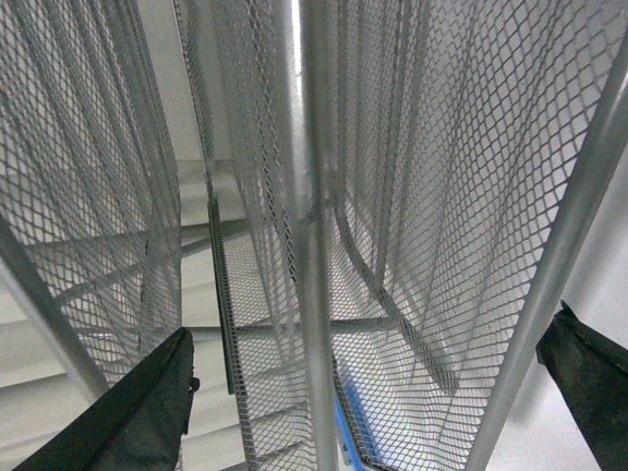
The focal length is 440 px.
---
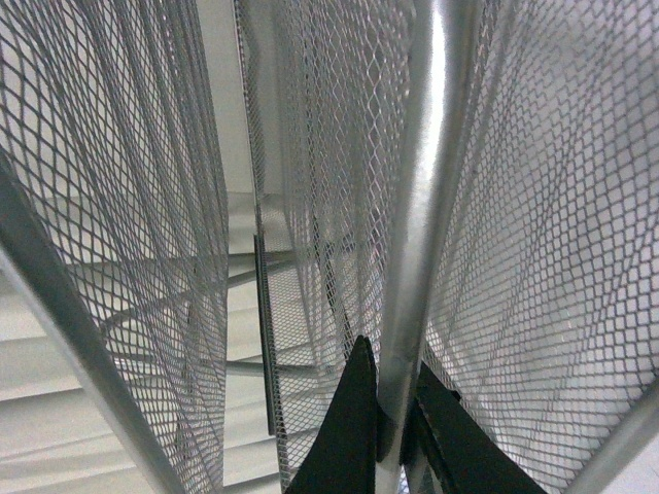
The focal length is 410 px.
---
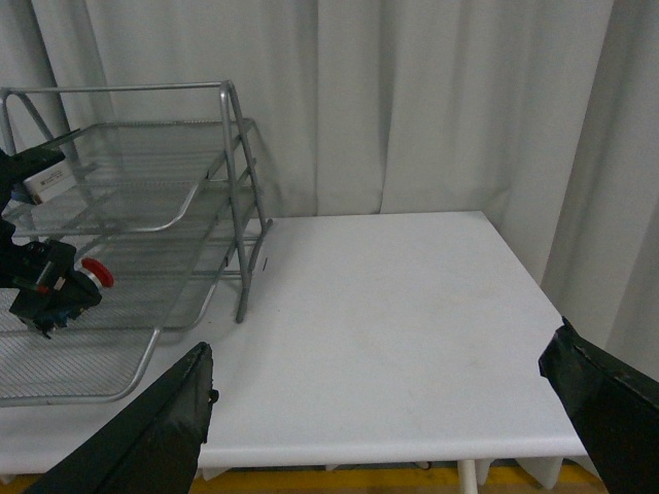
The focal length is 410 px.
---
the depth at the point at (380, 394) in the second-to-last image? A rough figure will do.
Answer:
3in.
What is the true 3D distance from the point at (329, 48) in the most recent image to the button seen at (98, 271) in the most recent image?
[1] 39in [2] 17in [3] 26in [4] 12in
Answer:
2
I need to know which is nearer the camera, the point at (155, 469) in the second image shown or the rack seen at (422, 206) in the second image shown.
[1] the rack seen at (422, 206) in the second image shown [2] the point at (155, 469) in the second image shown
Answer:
1
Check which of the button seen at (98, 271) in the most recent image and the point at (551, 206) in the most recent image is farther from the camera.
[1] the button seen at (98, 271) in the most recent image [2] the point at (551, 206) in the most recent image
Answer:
2
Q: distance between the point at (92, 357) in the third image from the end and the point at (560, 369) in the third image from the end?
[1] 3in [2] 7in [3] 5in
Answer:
3
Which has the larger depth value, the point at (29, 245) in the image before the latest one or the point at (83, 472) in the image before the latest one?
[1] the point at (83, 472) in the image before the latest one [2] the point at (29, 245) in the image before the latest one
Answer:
1
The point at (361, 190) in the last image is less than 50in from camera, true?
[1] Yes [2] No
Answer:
1
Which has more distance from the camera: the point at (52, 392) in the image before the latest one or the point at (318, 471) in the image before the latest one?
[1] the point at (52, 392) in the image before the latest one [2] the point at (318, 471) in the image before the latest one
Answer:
1
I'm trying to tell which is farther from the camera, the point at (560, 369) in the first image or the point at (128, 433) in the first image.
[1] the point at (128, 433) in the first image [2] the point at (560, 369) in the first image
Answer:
2
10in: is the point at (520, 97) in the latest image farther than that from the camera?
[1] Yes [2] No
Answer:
1
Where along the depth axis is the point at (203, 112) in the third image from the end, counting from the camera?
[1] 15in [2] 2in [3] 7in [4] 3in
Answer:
1
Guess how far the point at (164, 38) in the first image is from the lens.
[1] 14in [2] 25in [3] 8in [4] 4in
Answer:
1
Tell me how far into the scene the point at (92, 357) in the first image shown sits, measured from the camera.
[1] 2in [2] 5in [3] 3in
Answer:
2
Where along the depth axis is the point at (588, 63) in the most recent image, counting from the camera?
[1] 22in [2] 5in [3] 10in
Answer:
1
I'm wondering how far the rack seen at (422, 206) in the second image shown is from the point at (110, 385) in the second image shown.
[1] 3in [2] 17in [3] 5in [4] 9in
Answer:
1
